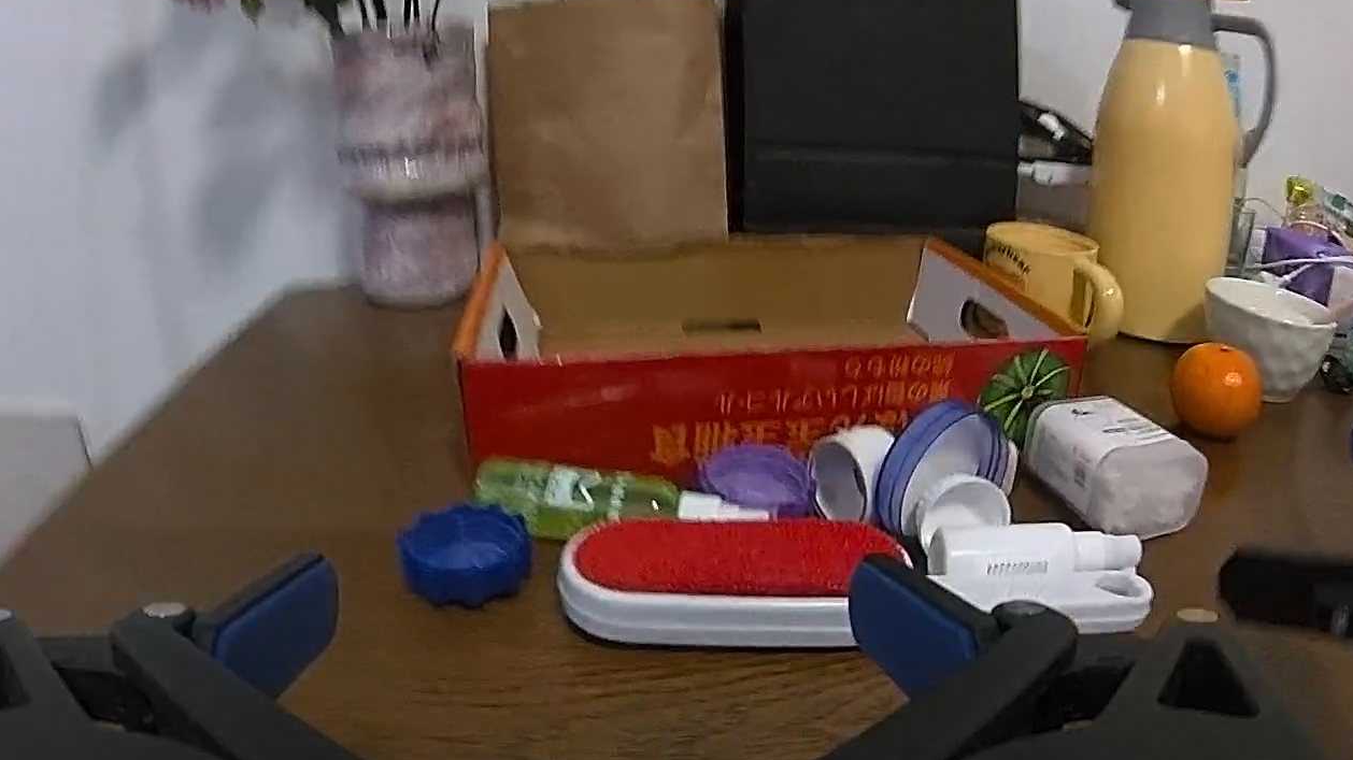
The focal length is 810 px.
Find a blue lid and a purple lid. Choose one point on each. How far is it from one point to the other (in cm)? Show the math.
Blue lid: at (465, 553), depth ≈ 31.2 cm
Purple lid: at (753, 481), depth ≈ 35.8 cm
Difference across the image ≈ 12.6 cm
Depth difference = 35.8 − 31.2 = 4.6 cm
Total distance = √(difference across the image² + depth difference²) = √(12.6² + 4.6²) = 13.4 cm
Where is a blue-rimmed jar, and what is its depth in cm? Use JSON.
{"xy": [946, 464], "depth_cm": 32.0}
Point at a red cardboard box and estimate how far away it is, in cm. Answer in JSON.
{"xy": [764, 389], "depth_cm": 38.3}
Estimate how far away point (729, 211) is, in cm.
69.6
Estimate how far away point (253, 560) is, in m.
0.337
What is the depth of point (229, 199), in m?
0.772
